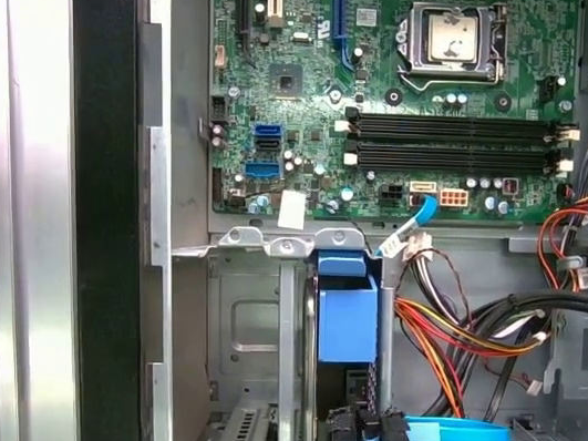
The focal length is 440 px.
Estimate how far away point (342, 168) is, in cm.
29.6
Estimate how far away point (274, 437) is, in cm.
27.0
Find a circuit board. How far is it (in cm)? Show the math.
Position in the image: (302, 61)
Edge pixels: (212, 102), (572, 107)
Size in the image = √((572 − 212)² + (107 − 102)²) = 360 px
True size ≈ 24.5 cm
Distance = focal length × true size ÷ size in the image = 440 × 24.5 ÷ 360 = 29.9 cm
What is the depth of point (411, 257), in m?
0.296
